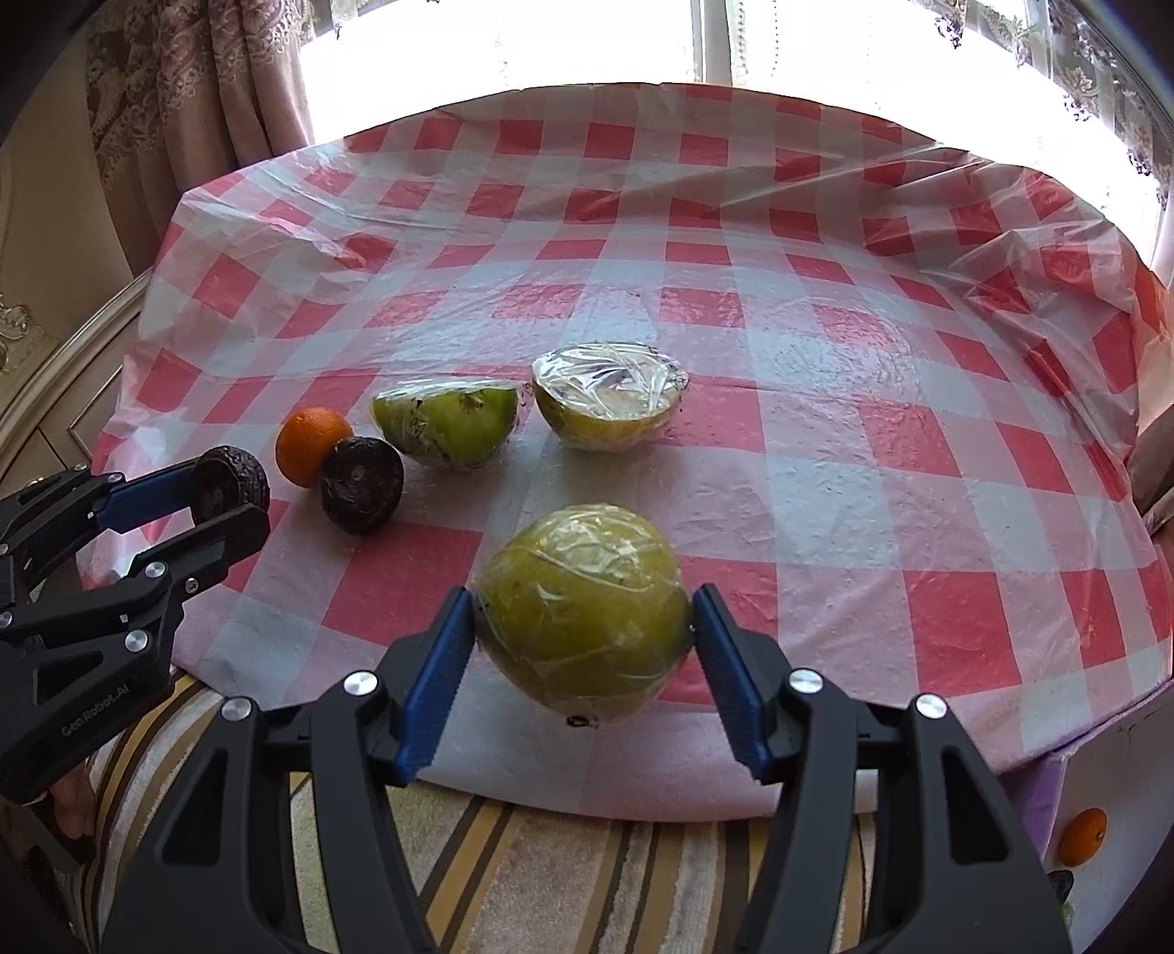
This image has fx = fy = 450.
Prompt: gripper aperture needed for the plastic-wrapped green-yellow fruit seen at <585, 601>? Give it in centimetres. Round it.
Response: 5

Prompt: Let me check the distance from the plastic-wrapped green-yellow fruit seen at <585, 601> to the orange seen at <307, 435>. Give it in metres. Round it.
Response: 0.16

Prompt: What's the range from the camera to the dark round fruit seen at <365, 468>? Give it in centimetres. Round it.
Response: 18

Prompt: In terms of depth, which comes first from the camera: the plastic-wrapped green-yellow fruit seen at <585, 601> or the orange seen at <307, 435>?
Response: plastic-wrapped green-yellow fruit

